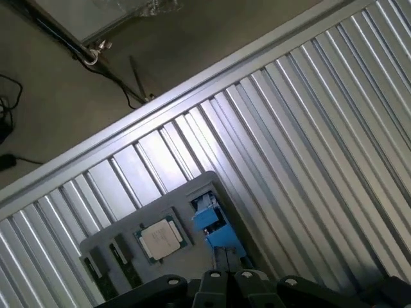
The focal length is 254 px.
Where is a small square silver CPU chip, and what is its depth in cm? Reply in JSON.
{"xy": [161, 239], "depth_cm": 31.4}
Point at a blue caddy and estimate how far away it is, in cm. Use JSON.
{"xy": [209, 218], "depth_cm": 17.4}
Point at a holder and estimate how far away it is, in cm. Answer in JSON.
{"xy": [122, 239], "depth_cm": 32.3}
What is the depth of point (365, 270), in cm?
33.4
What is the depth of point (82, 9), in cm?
106.6
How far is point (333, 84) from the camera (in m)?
0.34
